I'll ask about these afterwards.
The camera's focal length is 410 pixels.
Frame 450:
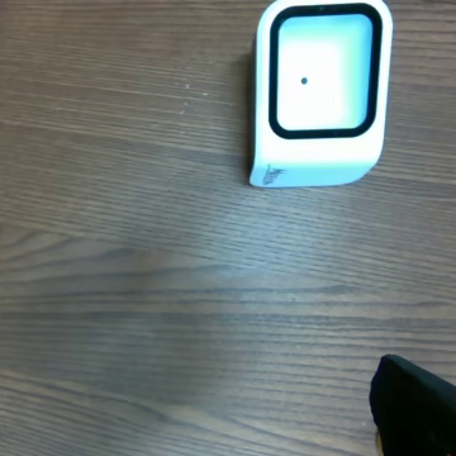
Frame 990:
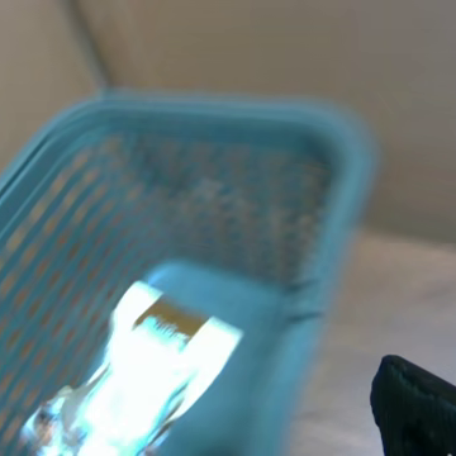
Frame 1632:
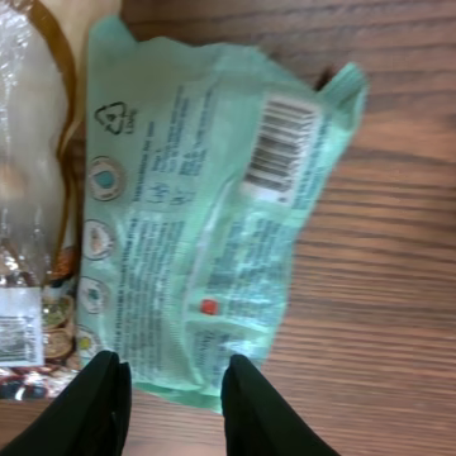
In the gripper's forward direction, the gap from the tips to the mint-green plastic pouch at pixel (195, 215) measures 4 cm.
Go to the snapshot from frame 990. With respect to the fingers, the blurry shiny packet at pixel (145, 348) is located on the left.
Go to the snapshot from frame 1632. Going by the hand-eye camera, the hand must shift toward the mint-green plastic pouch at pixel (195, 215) up.
